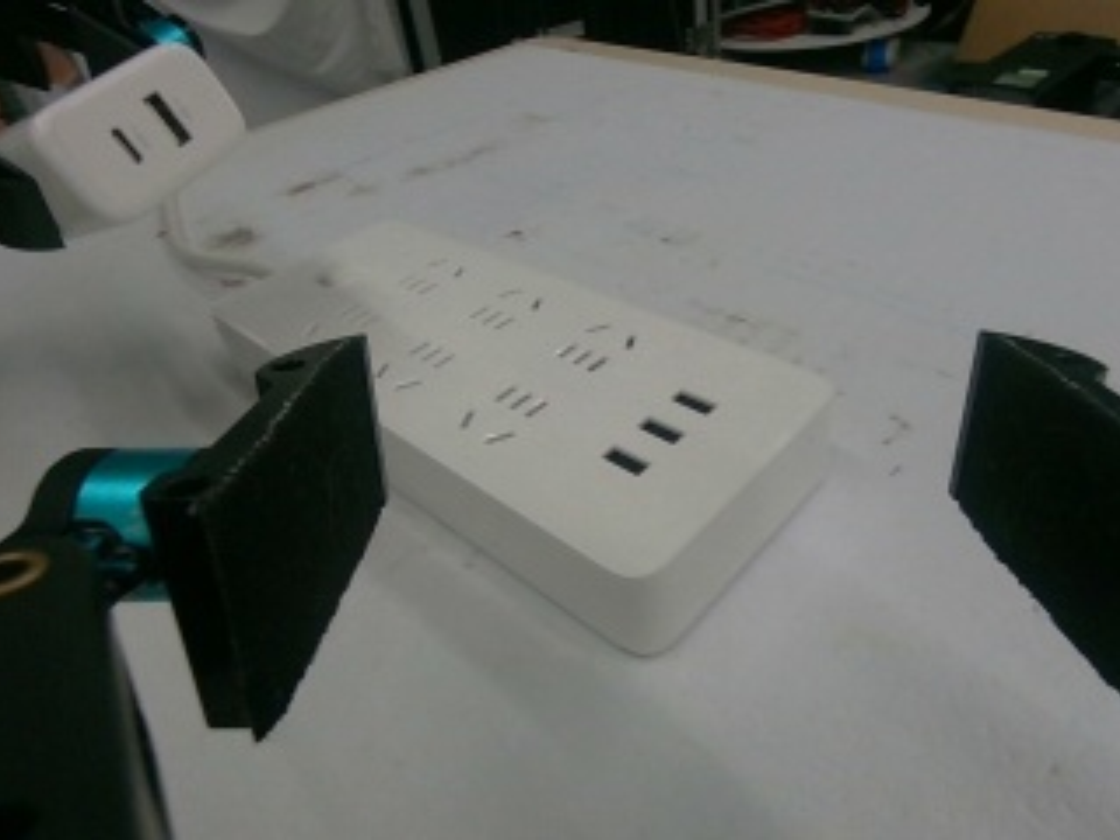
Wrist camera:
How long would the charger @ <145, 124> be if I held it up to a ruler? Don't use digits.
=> Five centimetres.
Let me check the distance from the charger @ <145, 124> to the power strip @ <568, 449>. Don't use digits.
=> Thirteen centimetres.
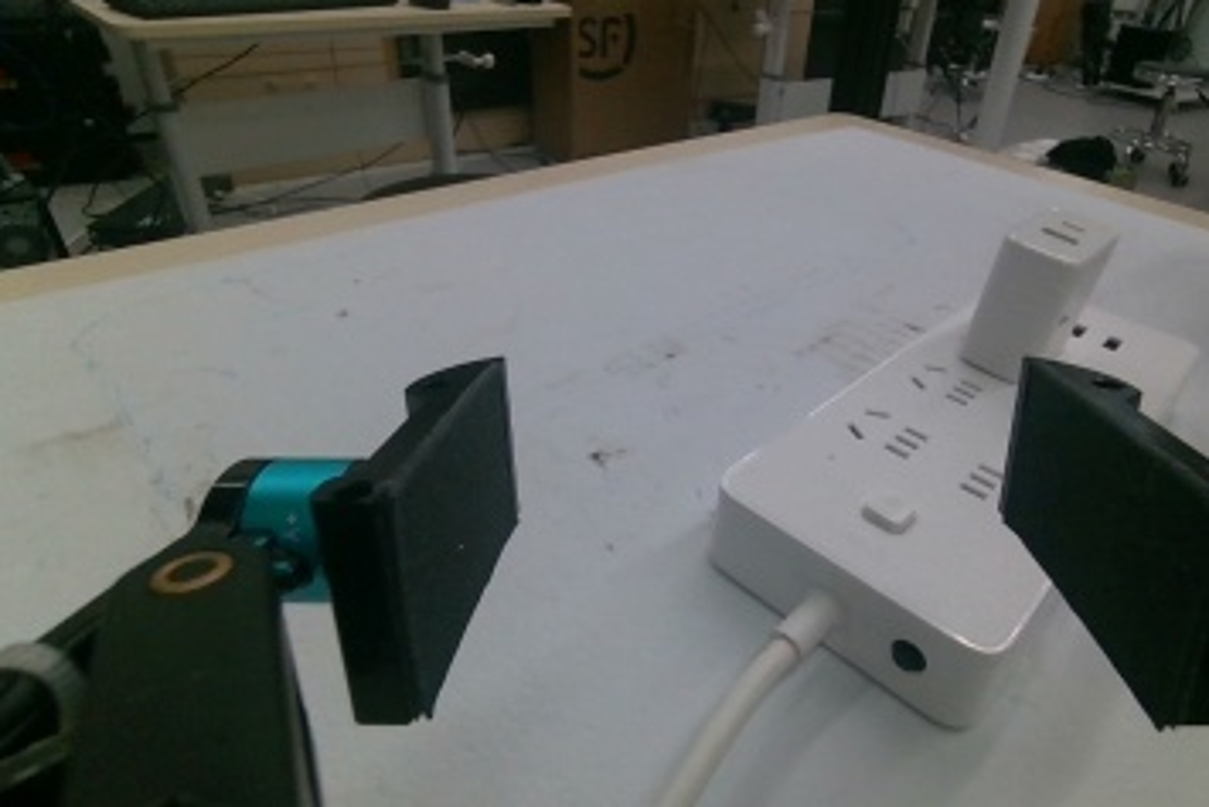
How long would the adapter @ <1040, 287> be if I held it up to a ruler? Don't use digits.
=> Six centimetres.
